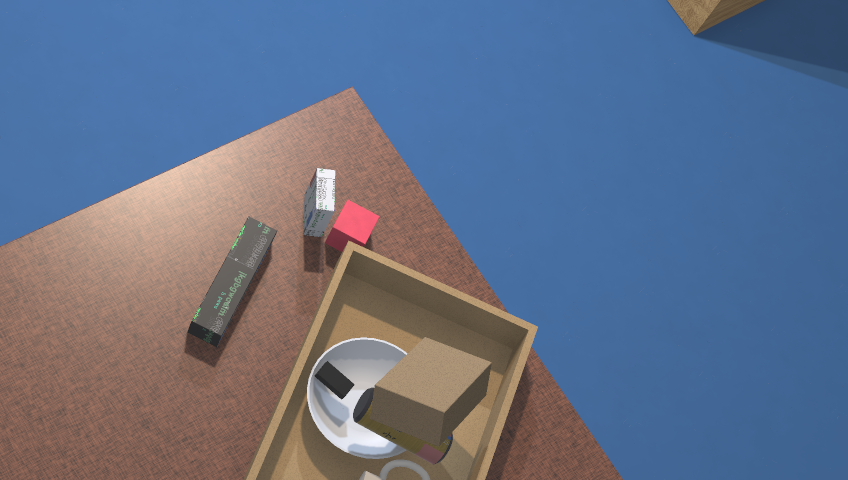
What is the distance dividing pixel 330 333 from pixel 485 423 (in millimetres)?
257

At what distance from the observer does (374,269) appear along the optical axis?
2453 mm

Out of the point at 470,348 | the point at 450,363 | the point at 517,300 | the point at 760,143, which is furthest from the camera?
the point at 760,143

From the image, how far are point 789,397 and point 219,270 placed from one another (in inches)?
68.44

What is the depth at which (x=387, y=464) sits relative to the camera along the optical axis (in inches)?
90.81

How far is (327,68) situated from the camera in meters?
3.761

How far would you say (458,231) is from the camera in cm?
367.1

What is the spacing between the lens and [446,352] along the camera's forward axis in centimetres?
235.3

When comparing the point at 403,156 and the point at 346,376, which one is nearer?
the point at 346,376

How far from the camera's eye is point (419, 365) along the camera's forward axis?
2.315 m

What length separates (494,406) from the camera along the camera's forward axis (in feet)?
8.018

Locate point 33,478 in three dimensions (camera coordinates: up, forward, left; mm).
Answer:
(-312, 2234, 512)

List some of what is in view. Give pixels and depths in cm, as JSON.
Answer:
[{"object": "box", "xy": [232, 282], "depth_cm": 239.2}]

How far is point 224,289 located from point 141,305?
0.118 metres

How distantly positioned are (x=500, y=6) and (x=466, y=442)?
1758 millimetres

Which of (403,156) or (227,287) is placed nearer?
(227,287)

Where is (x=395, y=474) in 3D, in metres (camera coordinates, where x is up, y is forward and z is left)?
(-0.326, 2.374, 0.040)

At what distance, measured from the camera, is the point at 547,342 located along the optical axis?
3612mm
